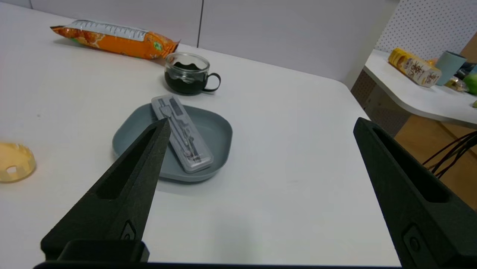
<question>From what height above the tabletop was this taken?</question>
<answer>0.217 m</answer>
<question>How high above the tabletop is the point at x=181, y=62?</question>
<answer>0.034 m</answer>
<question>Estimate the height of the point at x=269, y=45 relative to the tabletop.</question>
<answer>0.046 m</answer>
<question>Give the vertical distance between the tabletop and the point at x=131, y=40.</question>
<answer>0.036 m</answer>
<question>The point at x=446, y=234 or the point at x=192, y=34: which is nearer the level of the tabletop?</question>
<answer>the point at x=192, y=34</answer>
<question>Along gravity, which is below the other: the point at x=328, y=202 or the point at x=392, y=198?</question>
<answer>the point at x=328, y=202</answer>
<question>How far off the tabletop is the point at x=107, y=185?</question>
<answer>0.149 m</answer>
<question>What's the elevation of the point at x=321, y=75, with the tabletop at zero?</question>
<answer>0.000 m</answer>
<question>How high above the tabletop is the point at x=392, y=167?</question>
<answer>0.169 m</answer>
